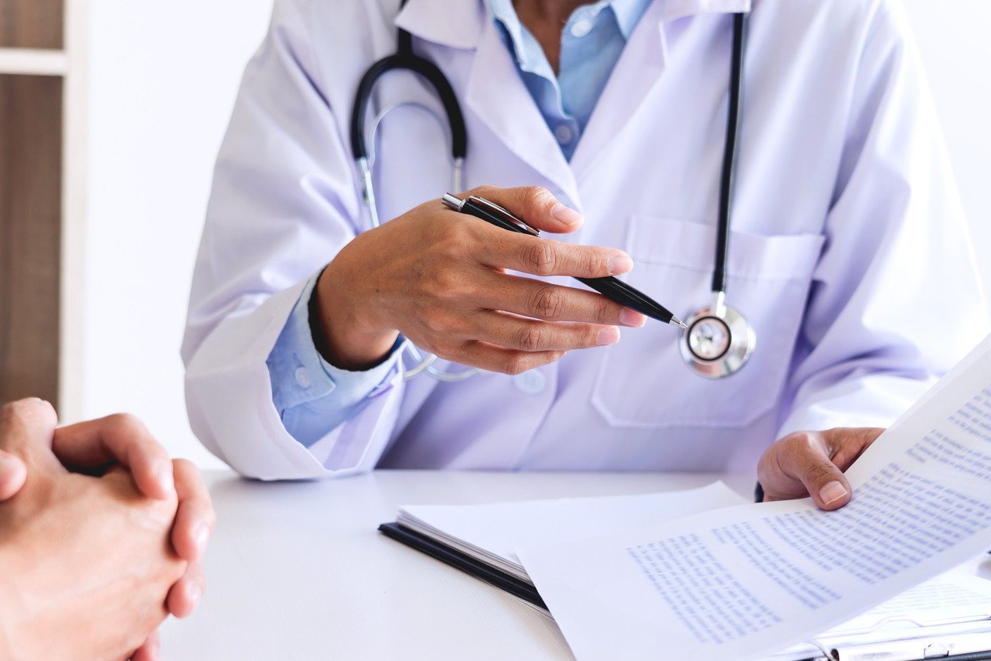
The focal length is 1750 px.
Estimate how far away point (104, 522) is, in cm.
70.0
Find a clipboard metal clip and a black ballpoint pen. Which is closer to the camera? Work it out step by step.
Clipboard metal clip: at (925, 647), depth ≈ 75.3 cm
Black ballpoint pen: at (599, 284), depth ≈ 87.4 cm
Depths: 75.3 < 87.4
Closer: clipboard metal clip
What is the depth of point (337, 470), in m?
1.041
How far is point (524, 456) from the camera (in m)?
1.167
